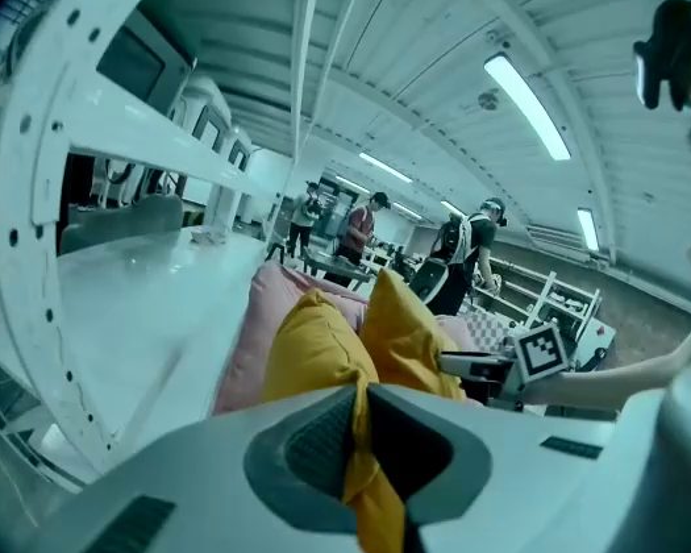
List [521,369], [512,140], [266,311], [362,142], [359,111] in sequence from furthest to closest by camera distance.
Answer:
[362,142] > [359,111] > [512,140] > [266,311] > [521,369]

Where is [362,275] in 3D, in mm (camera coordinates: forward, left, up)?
(1926, -166, 7)

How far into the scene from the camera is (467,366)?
0.242 m

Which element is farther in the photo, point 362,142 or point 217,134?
point 362,142

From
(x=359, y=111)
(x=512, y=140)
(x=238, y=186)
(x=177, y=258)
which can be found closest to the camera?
(x=238, y=186)

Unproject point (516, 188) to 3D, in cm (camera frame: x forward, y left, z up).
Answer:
(263.8, -296.1, 158.2)

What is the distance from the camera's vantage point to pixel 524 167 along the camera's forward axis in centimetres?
204.6

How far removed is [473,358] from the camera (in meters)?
0.241

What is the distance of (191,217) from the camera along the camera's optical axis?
62.56 inches

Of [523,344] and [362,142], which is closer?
[523,344]

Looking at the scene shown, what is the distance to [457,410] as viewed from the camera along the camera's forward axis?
6.9 centimetres

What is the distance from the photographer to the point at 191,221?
5.192ft

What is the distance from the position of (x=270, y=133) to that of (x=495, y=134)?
2.639m

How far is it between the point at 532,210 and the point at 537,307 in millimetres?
1954

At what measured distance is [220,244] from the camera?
118.0 centimetres

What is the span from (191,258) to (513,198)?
471.7 centimetres

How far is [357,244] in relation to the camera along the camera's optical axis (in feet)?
7.915

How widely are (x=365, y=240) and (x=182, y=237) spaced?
186.2 centimetres

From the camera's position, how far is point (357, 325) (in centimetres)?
43.4

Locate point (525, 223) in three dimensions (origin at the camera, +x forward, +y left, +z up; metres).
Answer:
(3.276, -3.854, 1.204)

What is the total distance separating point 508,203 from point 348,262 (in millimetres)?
3437

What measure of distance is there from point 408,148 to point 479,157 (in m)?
1.351
